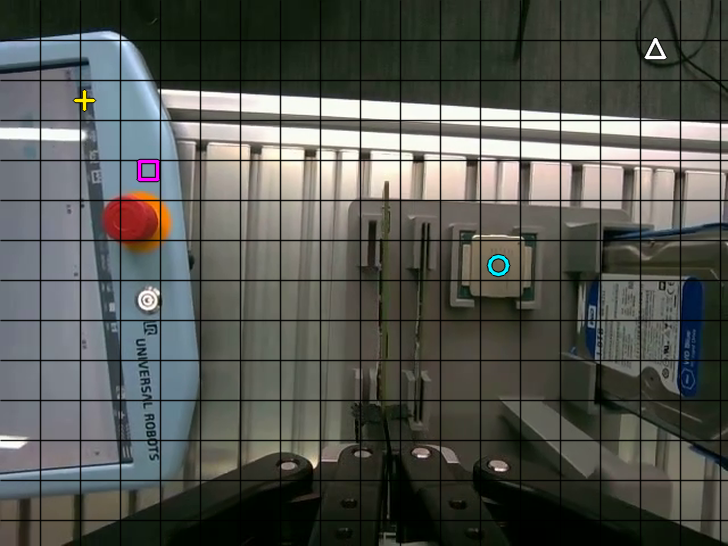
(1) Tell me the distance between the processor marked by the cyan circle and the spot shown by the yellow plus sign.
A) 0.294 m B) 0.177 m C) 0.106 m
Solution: A)
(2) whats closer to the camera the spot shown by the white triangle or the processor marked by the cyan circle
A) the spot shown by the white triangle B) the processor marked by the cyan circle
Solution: B)
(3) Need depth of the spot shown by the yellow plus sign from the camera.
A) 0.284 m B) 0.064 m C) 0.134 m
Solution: A)
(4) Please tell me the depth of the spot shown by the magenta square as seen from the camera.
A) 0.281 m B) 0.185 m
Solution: A)
